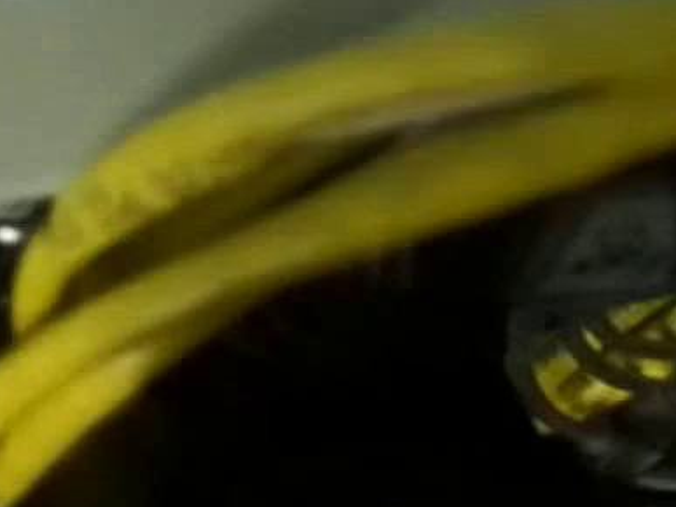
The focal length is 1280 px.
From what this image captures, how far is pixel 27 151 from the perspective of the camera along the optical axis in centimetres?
10.5

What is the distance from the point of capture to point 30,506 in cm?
10.1

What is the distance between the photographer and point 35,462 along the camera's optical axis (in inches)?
4.71

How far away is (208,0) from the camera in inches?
3.95

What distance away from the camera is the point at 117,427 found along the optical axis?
11.1 cm

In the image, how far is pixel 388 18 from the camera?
9.8 cm

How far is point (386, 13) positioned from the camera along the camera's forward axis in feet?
0.322

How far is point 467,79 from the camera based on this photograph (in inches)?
3.60

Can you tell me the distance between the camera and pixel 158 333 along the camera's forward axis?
109mm

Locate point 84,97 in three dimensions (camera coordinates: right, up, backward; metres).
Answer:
(-0.020, 0.013, -0.104)
